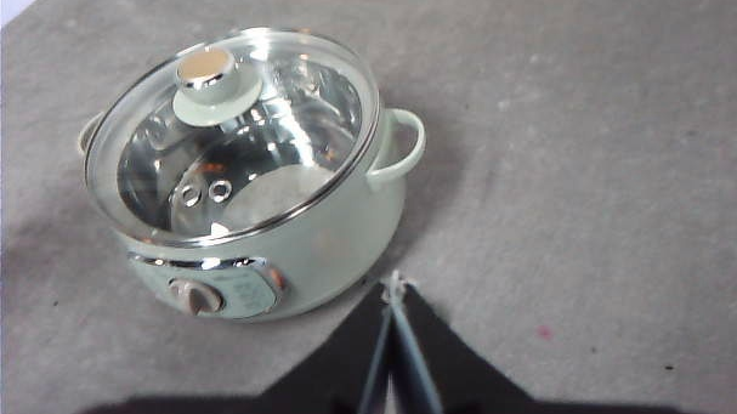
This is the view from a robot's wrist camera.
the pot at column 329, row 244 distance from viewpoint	40.7 centimeters
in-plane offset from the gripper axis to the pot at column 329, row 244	Left by 5.0 centimeters / down by 11.4 centimeters
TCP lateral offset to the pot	Left by 5.0 centimeters
